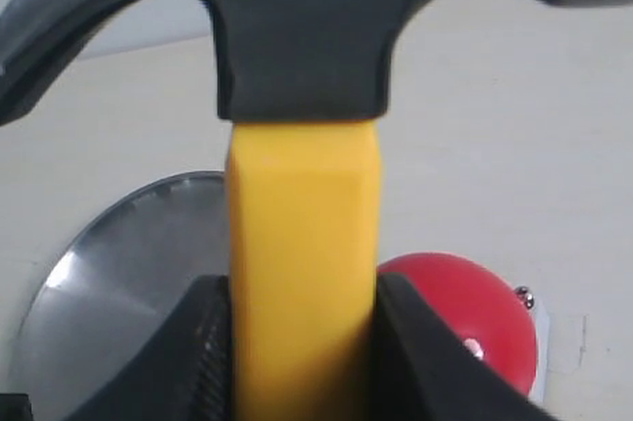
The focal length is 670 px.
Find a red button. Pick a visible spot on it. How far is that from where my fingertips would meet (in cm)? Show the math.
Where the fingertips would meet: pixel (301, 325), depth ≈ 12.0 cm
Red button: pixel (475, 313), depth ≈ 28.7 cm
Forward = object depth - fingertip depth = 28.7 - 12.0 = 16.7 cm
Right of the fingertips ≈ 7.6 cm
Down from the fingertips ≈ 4.2 cm
Straight-line distance = √(forward² + right² + down²) = √(16.7² + 7.6² + 4.2²) = 18.8 cm
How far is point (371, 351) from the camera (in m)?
0.107
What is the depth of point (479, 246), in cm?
37.5
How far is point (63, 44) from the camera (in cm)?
10.2
